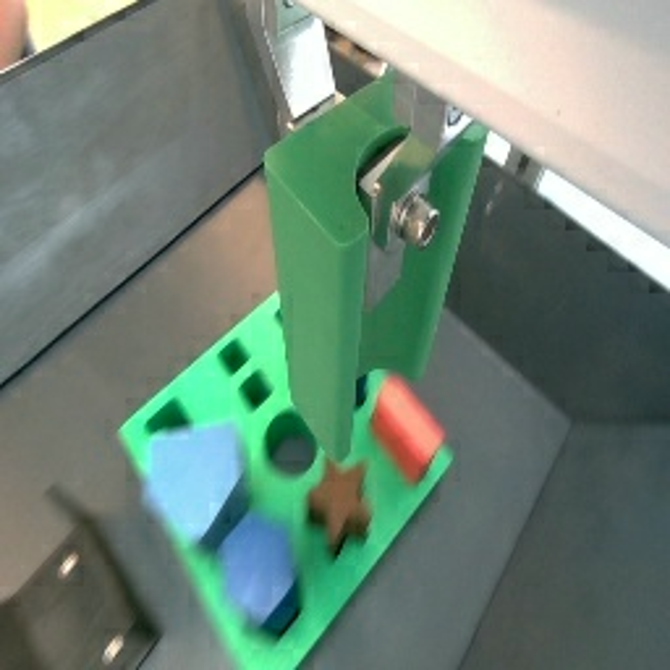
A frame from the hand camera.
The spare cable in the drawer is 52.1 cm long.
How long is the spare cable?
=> 52.1 cm
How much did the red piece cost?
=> I can't tell its price from a photo.
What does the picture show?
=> A green gripper hovers over a green board with cut-out holes, holding blue, red and brown shaped pieces, inside a grey bin.
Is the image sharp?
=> No, it is somewhat blurry, especially around the pieces on the board.
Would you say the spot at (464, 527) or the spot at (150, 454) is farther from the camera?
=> Probably the spot at (464, 527).
